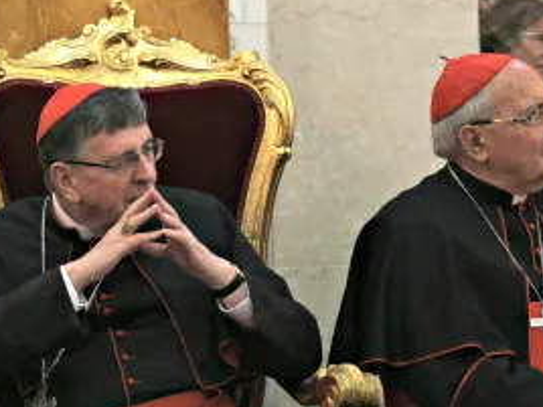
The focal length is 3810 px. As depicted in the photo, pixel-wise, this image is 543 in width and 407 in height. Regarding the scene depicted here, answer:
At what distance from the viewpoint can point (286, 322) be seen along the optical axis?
822 cm

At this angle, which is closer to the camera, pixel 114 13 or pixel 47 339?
pixel 47 339

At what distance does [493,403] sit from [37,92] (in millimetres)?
1625

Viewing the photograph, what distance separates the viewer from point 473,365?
8.23 metres

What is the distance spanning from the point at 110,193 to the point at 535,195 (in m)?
1.23

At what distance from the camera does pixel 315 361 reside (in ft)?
27.6

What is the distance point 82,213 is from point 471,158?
96 cm

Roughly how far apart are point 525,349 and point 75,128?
1.13m

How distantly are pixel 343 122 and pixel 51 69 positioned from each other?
1.14 meters

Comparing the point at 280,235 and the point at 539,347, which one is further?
the point at 280,235

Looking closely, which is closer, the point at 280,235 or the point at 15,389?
the point at 15,389

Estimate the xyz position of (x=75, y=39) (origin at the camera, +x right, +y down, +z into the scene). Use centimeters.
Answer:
(-48, -41, 943)

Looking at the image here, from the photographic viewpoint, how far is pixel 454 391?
8207 millimetres

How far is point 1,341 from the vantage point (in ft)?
25.9

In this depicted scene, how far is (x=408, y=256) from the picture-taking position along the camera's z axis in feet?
28.2

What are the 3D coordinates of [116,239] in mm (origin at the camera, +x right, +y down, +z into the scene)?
(-321, 76, 7896)

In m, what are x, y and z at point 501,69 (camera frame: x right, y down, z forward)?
(0.52, -0.30, 8.69)

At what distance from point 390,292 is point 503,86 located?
0.53 m

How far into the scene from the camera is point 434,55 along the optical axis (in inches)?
399

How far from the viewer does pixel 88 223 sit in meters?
8.53

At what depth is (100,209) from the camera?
837cm
